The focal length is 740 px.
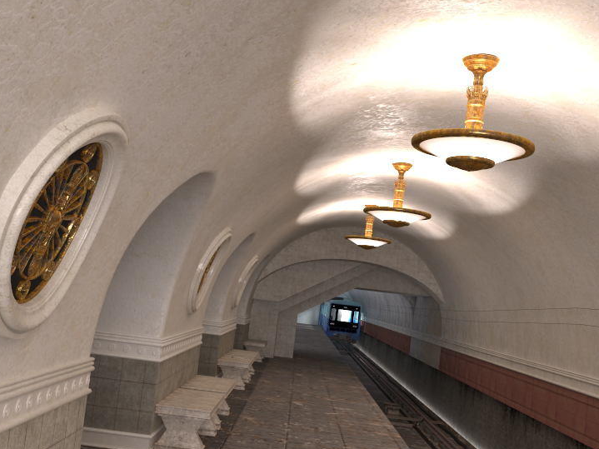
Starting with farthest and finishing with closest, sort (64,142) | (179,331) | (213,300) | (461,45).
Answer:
(213,300), (179,331), (461,45), (64,142)

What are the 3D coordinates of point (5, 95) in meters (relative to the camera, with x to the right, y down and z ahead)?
(-1.08, -0.47, 2.70)

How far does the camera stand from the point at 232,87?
199 inches

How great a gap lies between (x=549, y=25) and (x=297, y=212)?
910cm

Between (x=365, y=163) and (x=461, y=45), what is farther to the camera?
(x=365, y=163)

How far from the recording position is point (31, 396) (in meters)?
4.06

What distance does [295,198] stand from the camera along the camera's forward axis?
1234 centimetres

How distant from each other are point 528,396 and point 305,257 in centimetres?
880

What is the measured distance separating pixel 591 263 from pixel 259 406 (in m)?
5.63

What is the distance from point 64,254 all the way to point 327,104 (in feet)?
11.9

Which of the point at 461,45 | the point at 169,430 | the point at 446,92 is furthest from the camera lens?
the point at 169,430

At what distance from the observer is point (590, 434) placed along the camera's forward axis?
10.1m

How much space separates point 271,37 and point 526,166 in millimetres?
5316

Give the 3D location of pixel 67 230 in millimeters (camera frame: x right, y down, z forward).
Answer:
(-1247, 32, 3949)

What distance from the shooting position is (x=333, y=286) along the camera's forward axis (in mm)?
22102

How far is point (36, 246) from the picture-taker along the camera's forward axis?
3589mm

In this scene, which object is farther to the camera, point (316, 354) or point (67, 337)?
point (316, 354)

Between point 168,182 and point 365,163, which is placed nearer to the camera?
point 168,182

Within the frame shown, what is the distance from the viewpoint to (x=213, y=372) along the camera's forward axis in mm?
13775

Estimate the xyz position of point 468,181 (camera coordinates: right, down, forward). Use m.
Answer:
(2.51, -0.64, 11.06)

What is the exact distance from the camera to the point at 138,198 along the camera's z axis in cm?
506

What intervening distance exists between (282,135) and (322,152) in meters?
2.02

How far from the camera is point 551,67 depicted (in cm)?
622
